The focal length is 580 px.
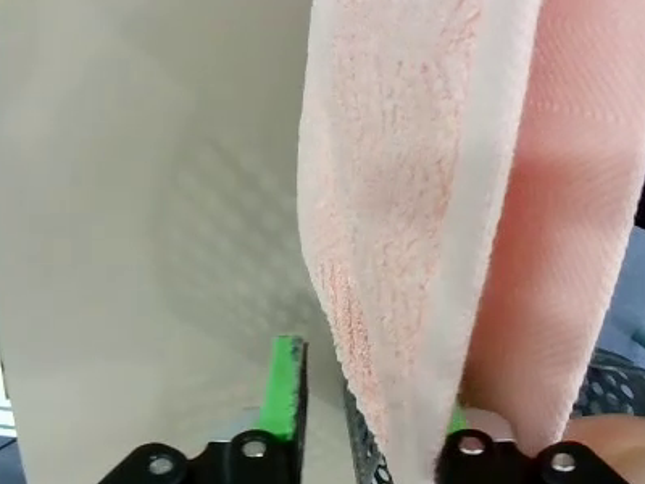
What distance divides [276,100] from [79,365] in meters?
0.307

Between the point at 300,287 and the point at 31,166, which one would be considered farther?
the point at 300,287

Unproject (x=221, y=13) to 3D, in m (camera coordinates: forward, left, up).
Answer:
(0.443, 0.083, 0.184)

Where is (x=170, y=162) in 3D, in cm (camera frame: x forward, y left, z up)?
(47.4, 12.8, 6.6)

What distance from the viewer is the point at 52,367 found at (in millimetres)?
511

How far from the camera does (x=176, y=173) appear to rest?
478 mm

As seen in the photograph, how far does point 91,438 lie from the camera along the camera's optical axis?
542mm

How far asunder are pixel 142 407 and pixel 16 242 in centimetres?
19.9

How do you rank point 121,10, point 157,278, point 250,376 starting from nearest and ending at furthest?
point 121,10, point 157,278, point 250,376

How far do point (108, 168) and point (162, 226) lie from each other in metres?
0.068

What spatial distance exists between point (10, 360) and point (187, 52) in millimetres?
335

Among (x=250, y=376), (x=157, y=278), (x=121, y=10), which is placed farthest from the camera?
(x=250, y=376)

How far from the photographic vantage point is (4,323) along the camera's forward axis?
0.491m

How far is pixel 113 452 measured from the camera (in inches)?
21.66

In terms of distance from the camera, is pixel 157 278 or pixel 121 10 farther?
pixel 157 278

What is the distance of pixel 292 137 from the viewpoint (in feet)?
1.585

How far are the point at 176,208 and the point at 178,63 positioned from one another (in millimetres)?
122

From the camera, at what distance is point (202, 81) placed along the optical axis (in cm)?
45.8

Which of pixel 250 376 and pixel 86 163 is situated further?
pixel 250 376

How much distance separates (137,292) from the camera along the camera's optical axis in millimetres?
504

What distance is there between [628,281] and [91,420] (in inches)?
67.05

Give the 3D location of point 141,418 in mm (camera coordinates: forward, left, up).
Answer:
(543, 180, -176)

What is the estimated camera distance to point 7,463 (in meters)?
1.540
